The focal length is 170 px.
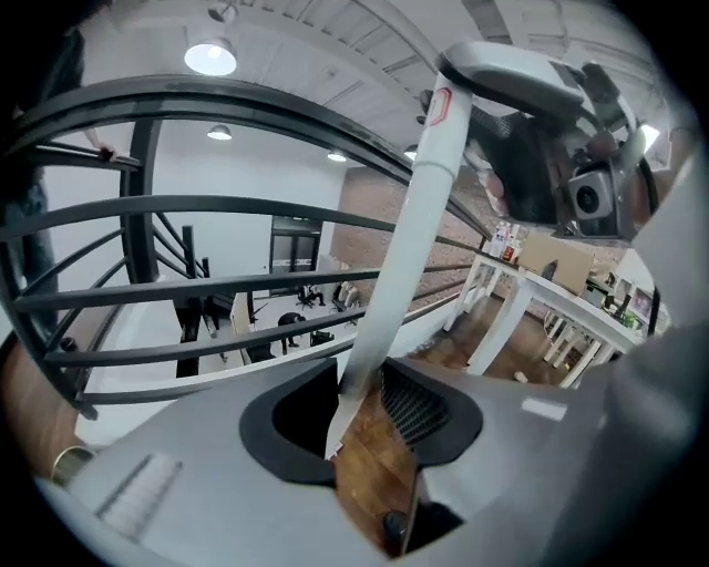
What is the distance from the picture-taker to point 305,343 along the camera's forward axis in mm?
4341

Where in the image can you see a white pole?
[404,245]

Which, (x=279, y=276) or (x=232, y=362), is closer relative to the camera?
(x=279, y=276)

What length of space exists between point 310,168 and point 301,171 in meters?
0.327

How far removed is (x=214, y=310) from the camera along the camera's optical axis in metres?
3.818

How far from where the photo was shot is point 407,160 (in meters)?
0.440

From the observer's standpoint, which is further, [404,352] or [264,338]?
[404,352]

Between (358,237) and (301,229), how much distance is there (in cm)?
218.5

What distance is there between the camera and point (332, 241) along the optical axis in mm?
6774

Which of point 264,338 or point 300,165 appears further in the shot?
point 300,165

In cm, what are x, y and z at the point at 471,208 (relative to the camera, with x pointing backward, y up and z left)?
(-286.7, 142.9, -236.3)

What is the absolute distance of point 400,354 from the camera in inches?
39.41

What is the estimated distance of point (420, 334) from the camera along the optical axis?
3.731 feet

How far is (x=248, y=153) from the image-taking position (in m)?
3.572

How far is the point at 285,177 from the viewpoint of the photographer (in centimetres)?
456.1

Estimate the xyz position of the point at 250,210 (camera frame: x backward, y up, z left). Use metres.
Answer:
(-0.288, 0.135, 0.208)

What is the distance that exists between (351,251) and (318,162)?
10.990 ft

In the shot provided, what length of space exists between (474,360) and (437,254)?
3.049 metres
